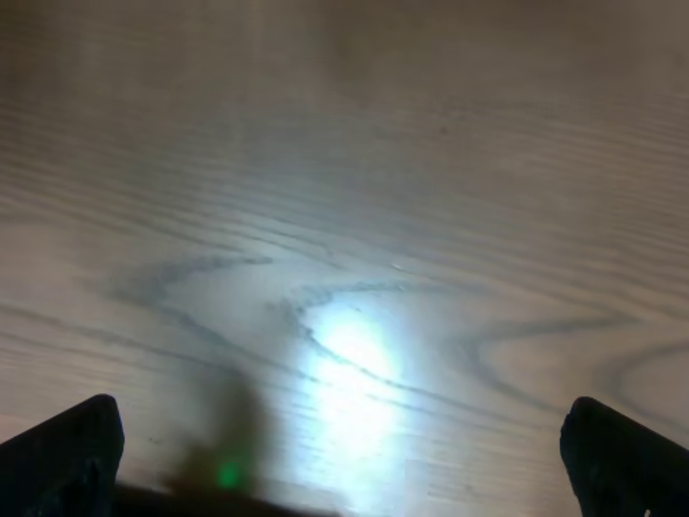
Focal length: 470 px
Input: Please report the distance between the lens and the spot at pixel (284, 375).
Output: Approximately 30.4 centimeters.
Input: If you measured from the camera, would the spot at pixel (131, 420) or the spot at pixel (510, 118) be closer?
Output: The spot at pixel (510, 118).
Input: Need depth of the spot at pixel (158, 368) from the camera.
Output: Approximately 30.5 centimeters.
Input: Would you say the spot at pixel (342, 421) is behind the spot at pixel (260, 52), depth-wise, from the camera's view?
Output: Yes.
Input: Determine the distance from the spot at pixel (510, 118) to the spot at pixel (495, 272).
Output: Approximately 8.7 centimeters.
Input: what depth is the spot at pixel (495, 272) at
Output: Approximately 27.7 centimeters.
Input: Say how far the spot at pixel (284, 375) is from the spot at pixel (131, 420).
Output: Approximately 11.5 centimeters.
